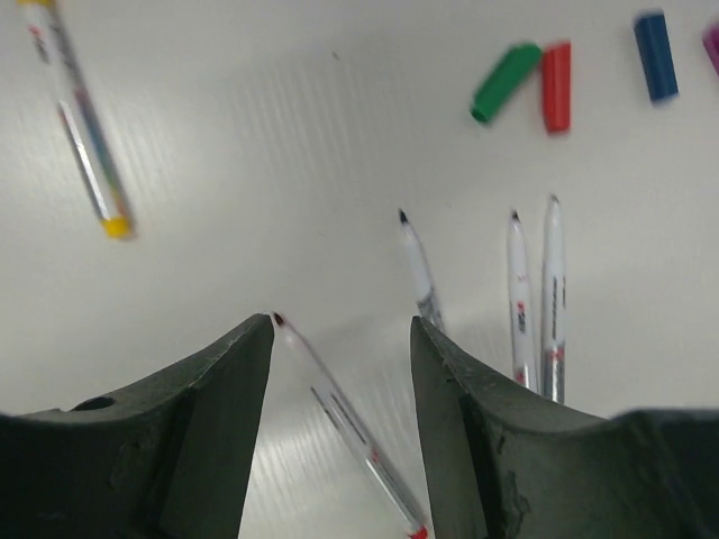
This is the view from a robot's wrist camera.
Would a person facing the camera see the yellow cap at (118, 227) to the left of the white pen at (553, 272)?
No
Measuring each object's horizontal distance from the right edge of the image, which is closer, the yellow cap at (118, 227) or the white pen at (553, 272)?
The white pen
